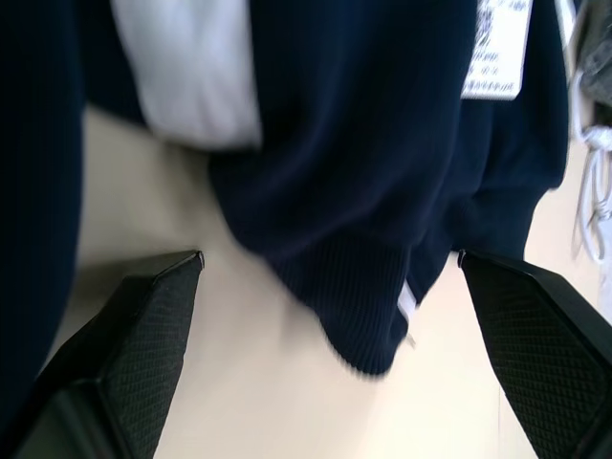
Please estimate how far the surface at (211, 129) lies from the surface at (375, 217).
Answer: 4.4 centimeters or so.
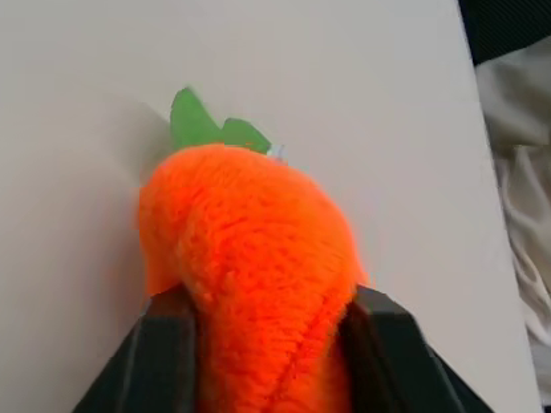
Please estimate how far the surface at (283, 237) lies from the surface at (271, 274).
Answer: 0.6 centimeters or so.
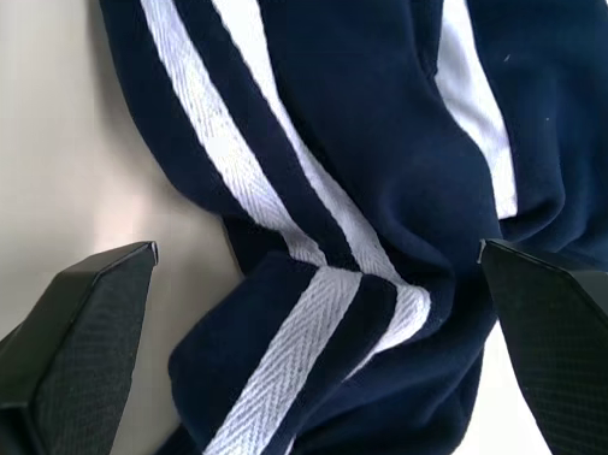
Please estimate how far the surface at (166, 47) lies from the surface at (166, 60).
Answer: 0.3 centimeters or so.
